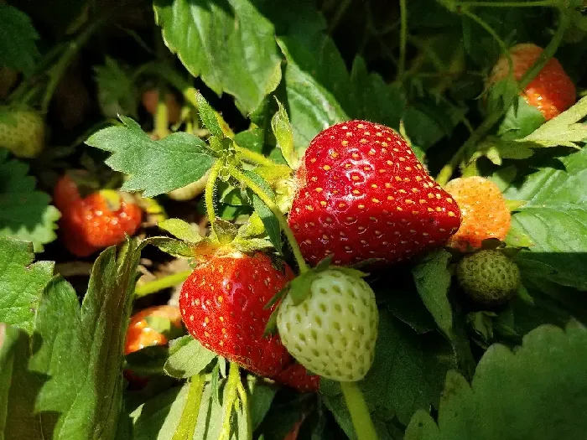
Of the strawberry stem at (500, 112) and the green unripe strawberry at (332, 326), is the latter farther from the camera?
no
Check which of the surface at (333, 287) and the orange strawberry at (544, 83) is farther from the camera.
the orange strawberry at (544, 83)
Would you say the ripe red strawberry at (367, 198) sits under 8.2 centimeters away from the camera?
no
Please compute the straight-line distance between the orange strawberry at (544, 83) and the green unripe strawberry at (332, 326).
around 10.2 centimeters
